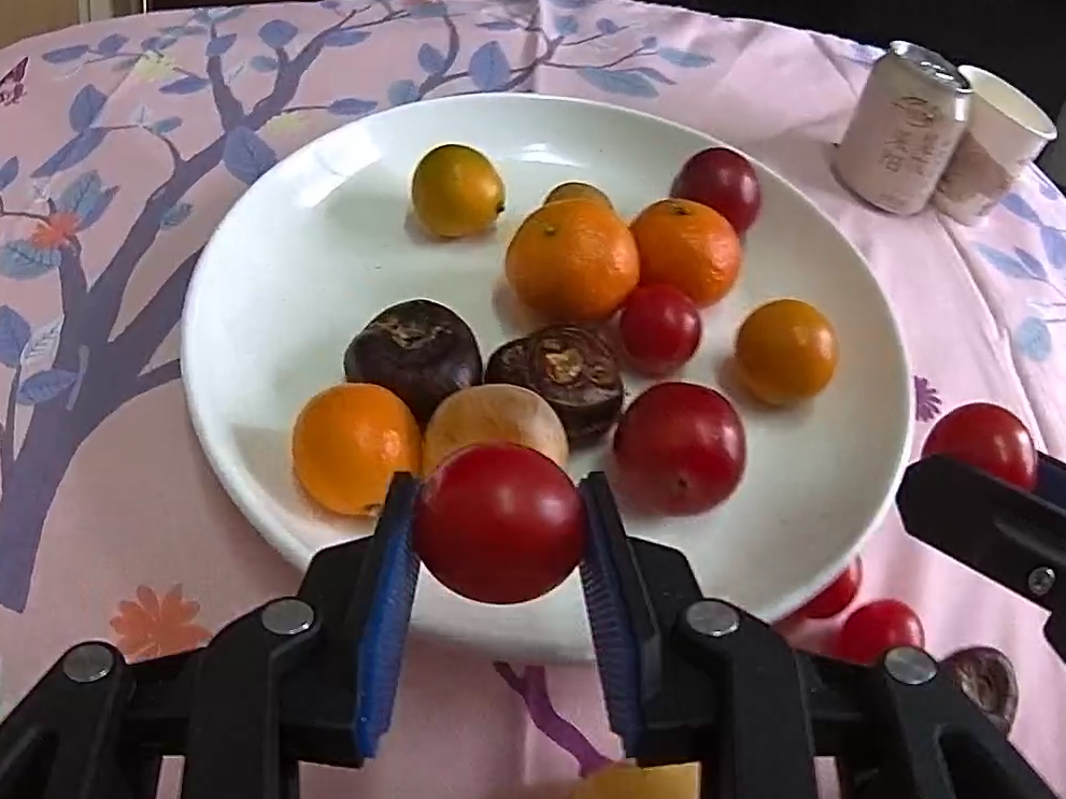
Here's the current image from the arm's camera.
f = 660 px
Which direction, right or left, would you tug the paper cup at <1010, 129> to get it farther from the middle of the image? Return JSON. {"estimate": "right"}
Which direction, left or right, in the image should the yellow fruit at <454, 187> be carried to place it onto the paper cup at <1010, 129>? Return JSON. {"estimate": "right"}
